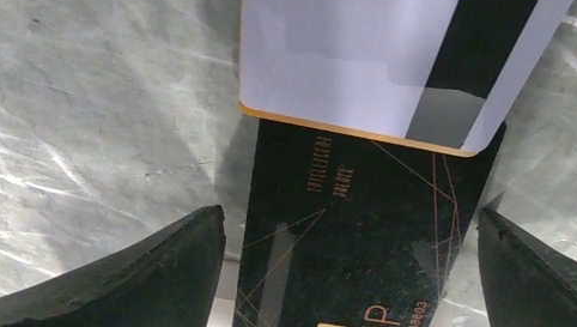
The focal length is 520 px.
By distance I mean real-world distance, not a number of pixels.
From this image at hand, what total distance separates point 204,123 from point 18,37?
4.1 centimetres

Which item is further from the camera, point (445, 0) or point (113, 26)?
point (113, 26)

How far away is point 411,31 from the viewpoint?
9.5 cm

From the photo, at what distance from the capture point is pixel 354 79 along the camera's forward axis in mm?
106

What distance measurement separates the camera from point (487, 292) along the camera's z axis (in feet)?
0.418

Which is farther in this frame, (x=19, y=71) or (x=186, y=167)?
(x=186, y=167)

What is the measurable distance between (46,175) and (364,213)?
0.314ft

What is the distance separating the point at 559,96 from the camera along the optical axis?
0.101 meters

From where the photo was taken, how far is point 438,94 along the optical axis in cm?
10.5

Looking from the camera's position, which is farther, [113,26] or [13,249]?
[13,249]

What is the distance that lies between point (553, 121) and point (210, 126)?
80mm

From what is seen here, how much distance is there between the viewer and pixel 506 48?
92mm

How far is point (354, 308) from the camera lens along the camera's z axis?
140mm

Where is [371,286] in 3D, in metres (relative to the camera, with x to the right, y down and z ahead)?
(0.022, 0.033, 0.136)

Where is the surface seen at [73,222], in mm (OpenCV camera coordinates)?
(-70, 20, 185)

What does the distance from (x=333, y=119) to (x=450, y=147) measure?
2.7cm

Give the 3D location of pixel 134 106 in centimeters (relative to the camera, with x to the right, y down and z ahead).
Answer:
(-3.5, -1.4, 12.8)

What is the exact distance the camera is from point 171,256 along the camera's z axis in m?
0.115

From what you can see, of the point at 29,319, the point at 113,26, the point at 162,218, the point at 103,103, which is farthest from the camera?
the point at 162,218

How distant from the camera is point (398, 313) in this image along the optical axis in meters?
0.139

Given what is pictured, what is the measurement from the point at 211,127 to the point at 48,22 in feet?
0.131

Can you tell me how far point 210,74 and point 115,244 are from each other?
0.103 meters

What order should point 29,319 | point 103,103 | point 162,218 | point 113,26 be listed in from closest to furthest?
point 29,319
point 113,26
point 103,103
point 162,218
